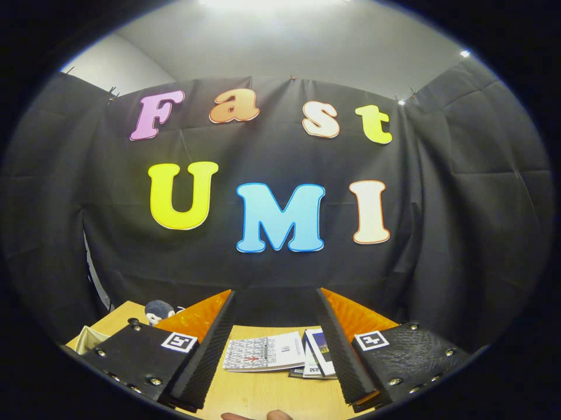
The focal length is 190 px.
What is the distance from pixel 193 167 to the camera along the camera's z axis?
2.436 ft

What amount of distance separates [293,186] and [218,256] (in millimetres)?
439

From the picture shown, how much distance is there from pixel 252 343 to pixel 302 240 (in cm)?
47.3

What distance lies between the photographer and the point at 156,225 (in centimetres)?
70.9

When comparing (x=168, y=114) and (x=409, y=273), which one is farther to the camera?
(x=168, y=114)

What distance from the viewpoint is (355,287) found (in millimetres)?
687

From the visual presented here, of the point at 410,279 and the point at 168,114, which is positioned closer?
the point at 410,279

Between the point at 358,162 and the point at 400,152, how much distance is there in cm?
24.4

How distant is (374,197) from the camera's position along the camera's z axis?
2.349 ft

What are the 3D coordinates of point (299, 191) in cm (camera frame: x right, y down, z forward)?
(7.5, -8.3, 74.6)

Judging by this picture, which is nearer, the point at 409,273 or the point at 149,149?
the point at 409,273

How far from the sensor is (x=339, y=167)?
75.4 centimetres

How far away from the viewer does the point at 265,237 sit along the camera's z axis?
735mm

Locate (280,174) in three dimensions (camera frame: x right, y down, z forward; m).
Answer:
(0.001, -0.165, 0.756)

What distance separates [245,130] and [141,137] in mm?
561

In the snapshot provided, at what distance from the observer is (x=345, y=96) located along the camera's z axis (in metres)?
0.803

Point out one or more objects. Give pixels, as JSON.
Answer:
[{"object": "wooden table", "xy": [259, 394]}]

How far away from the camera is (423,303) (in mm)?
489
